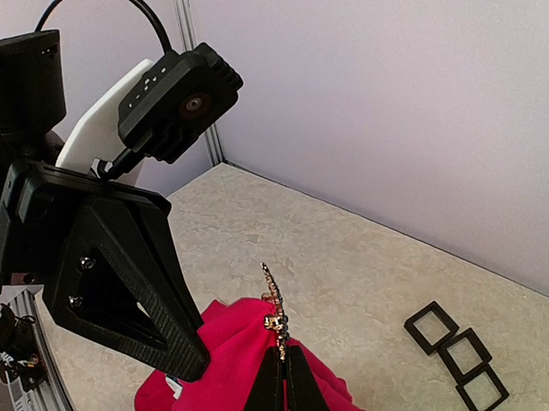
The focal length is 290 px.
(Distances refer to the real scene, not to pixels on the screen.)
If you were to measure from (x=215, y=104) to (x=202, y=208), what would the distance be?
664 mm

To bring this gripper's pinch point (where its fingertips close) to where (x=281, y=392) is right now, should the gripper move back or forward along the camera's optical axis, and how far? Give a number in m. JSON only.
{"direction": "back", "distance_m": 0.028}

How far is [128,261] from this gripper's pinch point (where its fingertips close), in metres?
0.066

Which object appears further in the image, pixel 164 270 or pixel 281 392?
pixel 164 270

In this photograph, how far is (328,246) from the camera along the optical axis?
1.961ft

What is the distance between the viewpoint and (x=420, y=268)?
515mm

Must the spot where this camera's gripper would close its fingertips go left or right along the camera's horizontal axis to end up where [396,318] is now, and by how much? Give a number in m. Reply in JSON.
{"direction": "right", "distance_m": 0.203}

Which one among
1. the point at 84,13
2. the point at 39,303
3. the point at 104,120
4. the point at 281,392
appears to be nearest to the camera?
the point at 281,392

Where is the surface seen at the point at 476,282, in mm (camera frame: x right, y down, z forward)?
(387, 149, 461)

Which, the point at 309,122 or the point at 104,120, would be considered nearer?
the point at 104,120

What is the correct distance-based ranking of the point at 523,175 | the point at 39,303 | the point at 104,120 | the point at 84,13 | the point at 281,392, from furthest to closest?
the point at 39,303 > the point at 84,13 > the point at 523,175 > the point at 104,120 > the point at 281,392

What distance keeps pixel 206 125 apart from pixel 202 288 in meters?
0.480

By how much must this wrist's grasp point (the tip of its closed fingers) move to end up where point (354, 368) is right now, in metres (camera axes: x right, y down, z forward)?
(0.118, 0.195, 0.294)

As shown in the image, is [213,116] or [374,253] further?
[374,253]

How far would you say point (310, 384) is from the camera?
0.067 m

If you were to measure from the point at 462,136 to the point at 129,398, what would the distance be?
0.709 m

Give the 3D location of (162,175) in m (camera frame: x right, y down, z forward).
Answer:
(-0.344, -0.094, 0.834)

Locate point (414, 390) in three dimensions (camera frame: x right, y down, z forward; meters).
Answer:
(0.205, 0.273, 0.340)

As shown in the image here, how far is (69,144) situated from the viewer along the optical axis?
0.110m

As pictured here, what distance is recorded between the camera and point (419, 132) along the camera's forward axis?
18.53 inches

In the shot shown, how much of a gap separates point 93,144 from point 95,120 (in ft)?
0.040

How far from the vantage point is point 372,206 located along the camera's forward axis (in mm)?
638

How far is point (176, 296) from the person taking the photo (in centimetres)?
10.9

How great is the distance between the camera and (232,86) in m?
0.114

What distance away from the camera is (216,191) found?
812 millimetres

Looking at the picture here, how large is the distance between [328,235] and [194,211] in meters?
0.355

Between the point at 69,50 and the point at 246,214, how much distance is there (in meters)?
0.599
